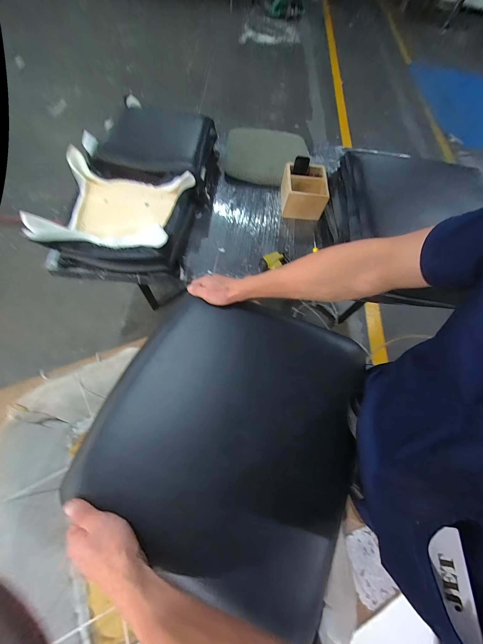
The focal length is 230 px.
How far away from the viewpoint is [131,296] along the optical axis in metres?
1.737

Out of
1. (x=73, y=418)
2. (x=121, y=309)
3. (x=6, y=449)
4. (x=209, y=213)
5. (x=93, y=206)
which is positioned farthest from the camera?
(x=121, y=309)

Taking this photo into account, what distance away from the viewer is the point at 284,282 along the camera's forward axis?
1.309ft

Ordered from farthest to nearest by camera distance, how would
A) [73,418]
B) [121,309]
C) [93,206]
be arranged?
[121,309]
[93,206]
[73,418]

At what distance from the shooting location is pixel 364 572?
419 millimetres

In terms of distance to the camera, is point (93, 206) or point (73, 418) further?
point (93, 206)

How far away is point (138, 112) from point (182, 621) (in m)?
1.739

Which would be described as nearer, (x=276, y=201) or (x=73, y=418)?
(x=73, y=418)

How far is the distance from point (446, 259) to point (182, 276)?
2.883 feet

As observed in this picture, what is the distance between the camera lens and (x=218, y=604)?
297 mm

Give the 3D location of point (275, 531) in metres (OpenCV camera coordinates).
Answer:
(0.048, 0.295, 0.329)

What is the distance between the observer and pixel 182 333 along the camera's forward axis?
0.462 meters

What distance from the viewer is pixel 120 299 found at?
1.700 m

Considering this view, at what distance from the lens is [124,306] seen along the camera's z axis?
170.6cm

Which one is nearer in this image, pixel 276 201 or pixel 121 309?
pixel 276 201

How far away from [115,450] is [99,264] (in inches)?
31.42

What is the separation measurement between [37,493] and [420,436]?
579 mm

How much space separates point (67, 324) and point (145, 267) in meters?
1.026

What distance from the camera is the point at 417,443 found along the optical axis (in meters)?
0.219

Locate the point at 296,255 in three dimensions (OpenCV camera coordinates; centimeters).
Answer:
(25.5, -31.0, 108.4)

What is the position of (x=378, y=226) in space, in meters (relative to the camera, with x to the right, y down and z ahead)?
(0.674, -0.470, 1.152)

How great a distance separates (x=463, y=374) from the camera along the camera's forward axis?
20.0 centimetres

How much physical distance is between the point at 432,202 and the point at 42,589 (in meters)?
1.805
